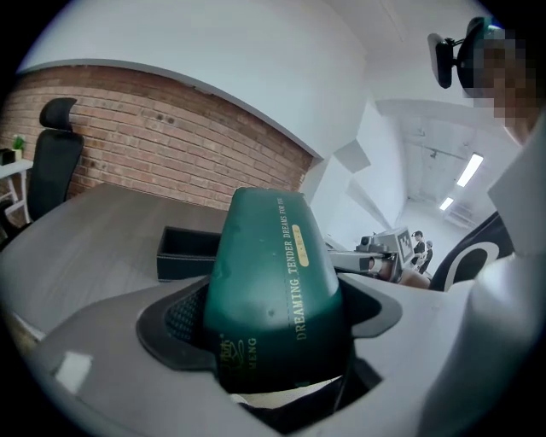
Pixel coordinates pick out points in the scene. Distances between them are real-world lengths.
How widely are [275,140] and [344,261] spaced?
0.93 m

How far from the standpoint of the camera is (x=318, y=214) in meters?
1.11

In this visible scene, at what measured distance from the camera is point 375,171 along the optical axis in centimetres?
152.4

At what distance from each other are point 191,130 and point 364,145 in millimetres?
1230

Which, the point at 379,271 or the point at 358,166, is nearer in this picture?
the point at 379,271

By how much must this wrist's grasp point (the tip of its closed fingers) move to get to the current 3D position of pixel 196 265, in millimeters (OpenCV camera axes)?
(-199, 63, 166)

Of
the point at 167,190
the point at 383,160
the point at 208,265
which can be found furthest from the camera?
the point at 383,160

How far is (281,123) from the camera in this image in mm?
695

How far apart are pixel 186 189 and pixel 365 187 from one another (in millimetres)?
1986

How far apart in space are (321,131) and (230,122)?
2.134ft

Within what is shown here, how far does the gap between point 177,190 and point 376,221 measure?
12.375 ft

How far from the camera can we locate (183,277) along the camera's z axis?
0.27 meters

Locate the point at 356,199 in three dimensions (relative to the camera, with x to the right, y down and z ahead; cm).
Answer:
(128.1, -28.7, 182.1)

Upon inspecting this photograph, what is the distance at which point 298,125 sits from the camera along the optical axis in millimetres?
748

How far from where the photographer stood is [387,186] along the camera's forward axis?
1.97 metres

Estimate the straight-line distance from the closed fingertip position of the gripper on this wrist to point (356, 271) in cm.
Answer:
14.9

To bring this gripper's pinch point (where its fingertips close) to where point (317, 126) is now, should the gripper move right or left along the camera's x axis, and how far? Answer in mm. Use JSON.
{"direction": "right", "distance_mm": 311}

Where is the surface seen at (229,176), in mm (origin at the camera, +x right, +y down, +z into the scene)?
(-299, -276, 812)

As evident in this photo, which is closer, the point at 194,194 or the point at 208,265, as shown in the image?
the point at 208,265

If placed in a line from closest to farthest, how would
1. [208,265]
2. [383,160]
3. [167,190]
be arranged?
[208,265], [167,190], [383,160]

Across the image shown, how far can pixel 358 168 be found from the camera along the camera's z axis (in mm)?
1061

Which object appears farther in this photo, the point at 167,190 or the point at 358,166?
the point at 358,166

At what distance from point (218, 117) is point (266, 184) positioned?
56.5 centimetres

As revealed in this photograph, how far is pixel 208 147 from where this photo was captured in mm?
672

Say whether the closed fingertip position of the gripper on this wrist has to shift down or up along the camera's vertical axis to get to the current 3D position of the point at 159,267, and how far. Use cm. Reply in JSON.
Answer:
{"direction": "down", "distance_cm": 6.0}

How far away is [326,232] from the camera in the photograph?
4.229 ft

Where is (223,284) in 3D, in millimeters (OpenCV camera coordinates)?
(-31, 41, 71)
